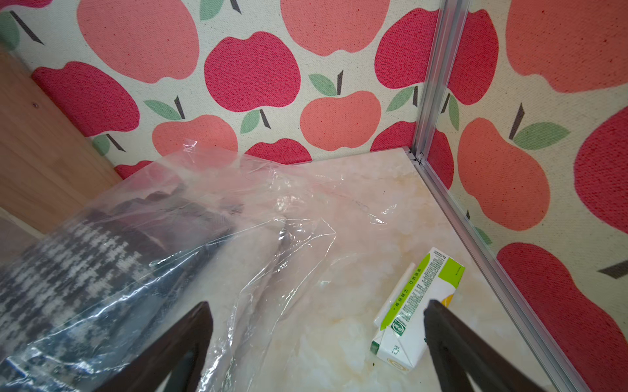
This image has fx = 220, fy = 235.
Input: How far does the spot at (575, 369) lie from the point of view of this shot (mm)? Digits only.
Output: 260
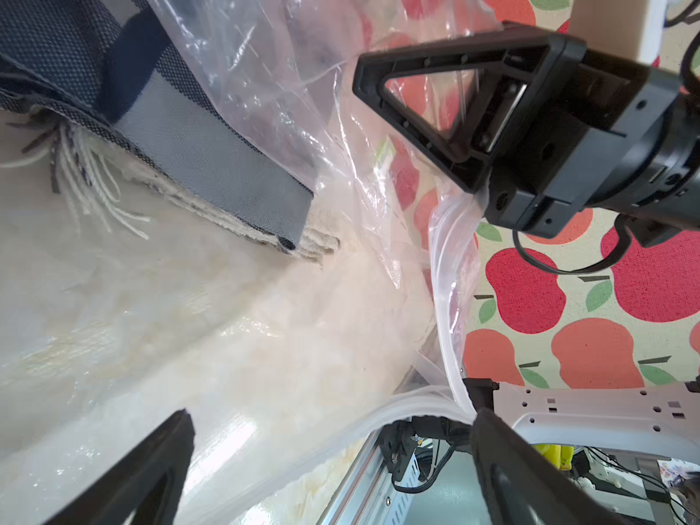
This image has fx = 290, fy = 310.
Input: How far does the spot at (582, 439) lie from the point of view of this shot (mm)? Digits only.
Output: 361
